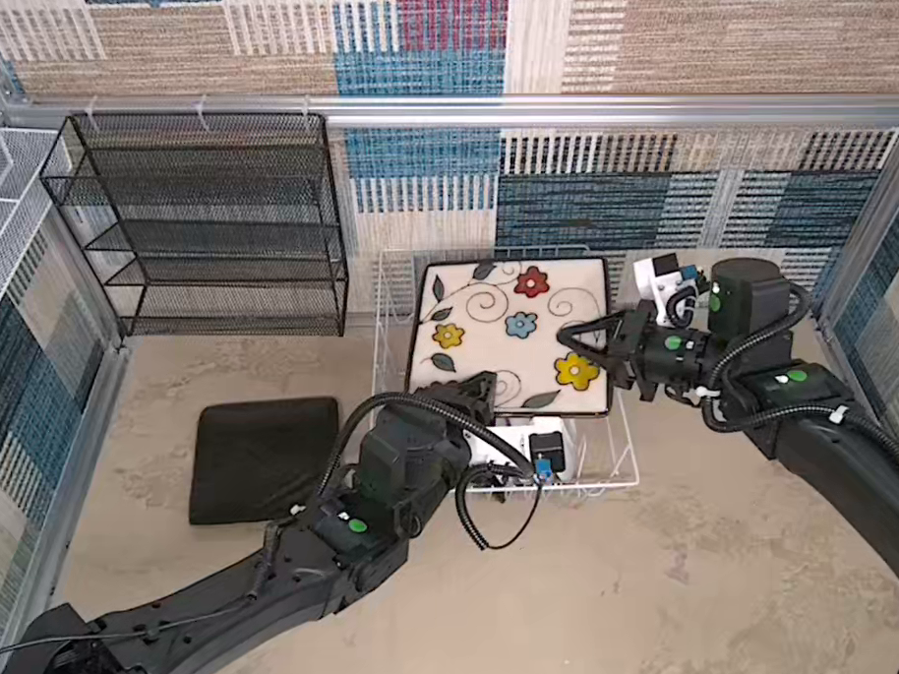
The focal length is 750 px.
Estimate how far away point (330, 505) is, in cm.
62.7
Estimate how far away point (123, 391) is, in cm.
114.9
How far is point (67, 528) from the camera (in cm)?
101.8
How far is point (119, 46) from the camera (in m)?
0.900
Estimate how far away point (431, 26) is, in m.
0.893
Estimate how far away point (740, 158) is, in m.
1.059
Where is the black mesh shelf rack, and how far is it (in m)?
(203, 223), 1.117 m
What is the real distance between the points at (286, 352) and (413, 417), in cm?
63.4
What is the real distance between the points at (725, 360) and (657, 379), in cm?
9.9
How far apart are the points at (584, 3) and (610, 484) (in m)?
0.592
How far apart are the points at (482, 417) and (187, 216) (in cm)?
65.3
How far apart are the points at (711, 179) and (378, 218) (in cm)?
49.2
